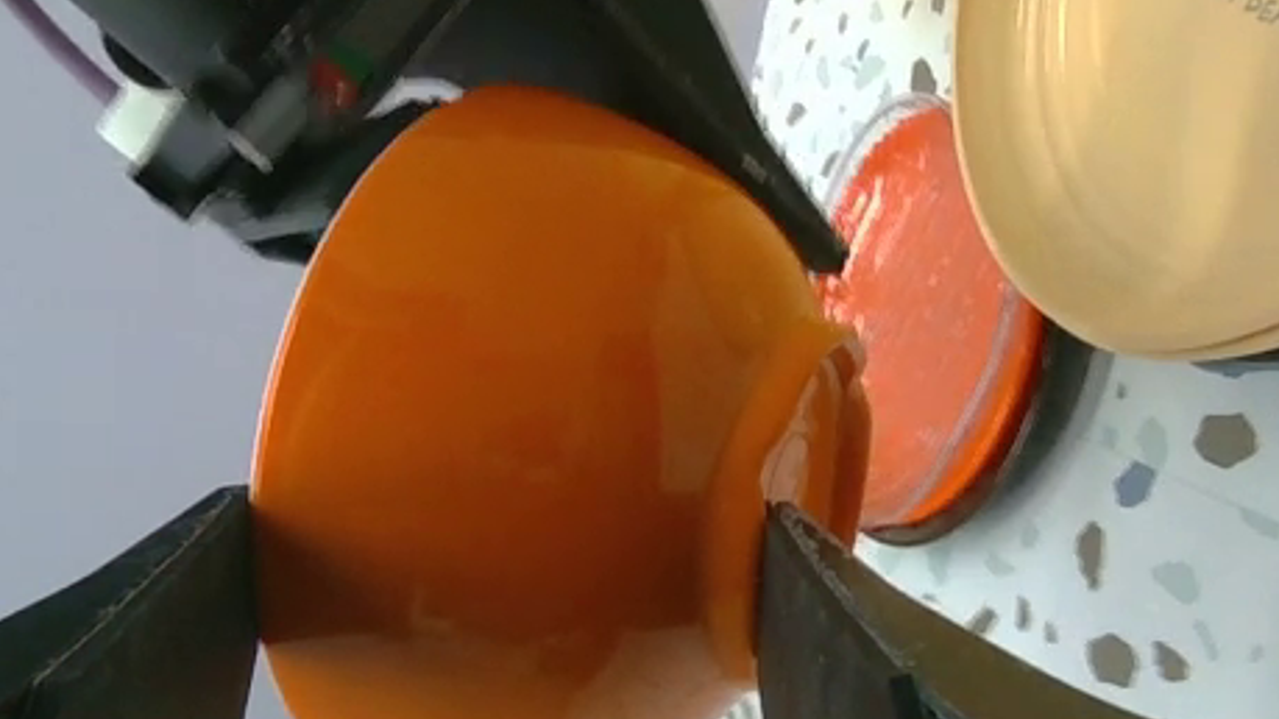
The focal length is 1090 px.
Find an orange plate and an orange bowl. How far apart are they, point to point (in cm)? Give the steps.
Orange plate: at (951, 338), depth ≈ 37.0 cm
Orange bowl: at (561, 366), depth ≈ 12.7 cm
Offset in the image plane ≈ 13.1 cm
Depth offset = 37.0 - 12.7 = 24.3 cm
Straight-line distance = sqrt(offset in the image plane^2 + depth offset^2) = sqrt(13.1^2 + 24.3^2) = 27.6 cm
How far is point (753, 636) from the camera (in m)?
0.140
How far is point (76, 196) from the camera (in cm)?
60.5
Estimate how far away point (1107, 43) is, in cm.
28.1
